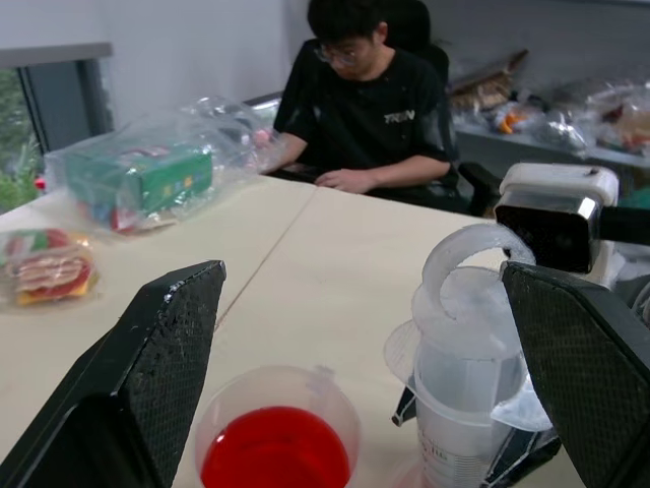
Question: please estimate depth for the tall cup seen at (276,447)
(in millimetres) Just the number.
Answer: 252

Question: Which sits in front relative to the camera, the surface at (427,414) or the surface at (282,108)?
Answer: surface at (427,414)

Question: In this picture, how far from the camera is the surface at (614,190), in millimetres? Just the number.
Answer: 168

